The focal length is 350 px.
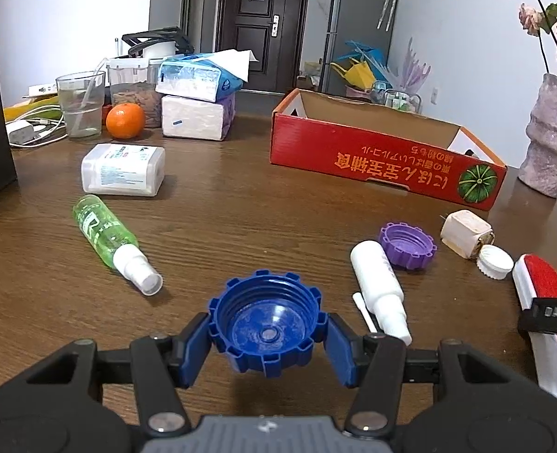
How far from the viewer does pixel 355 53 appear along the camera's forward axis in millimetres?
2570

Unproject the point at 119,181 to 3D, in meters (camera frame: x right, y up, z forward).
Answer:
(-0.165, 0.048, 0.335)

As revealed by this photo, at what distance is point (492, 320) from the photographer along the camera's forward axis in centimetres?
25.2

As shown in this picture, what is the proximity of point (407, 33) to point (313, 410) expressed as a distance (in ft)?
9.182

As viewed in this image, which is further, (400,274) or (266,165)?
(266,165)

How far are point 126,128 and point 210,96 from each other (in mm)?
141

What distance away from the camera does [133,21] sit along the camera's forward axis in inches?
88.52

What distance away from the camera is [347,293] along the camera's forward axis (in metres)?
0.267

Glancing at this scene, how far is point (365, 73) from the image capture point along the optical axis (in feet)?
8.165

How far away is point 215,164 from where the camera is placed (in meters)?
0.450

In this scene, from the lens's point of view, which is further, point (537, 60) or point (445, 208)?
point (537, 60)

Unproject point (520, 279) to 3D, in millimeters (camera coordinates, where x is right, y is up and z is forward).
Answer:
(238, -50, 278)

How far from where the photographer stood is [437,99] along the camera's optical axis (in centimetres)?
174.5

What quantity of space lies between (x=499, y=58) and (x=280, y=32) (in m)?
3.761

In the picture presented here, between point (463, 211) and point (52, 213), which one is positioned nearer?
point (52, 213)

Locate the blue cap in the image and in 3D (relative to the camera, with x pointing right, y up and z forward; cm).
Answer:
[267,326], at (-0.5, -4.5, 15.4)

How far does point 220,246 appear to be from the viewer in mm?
301

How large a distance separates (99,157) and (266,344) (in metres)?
0.292
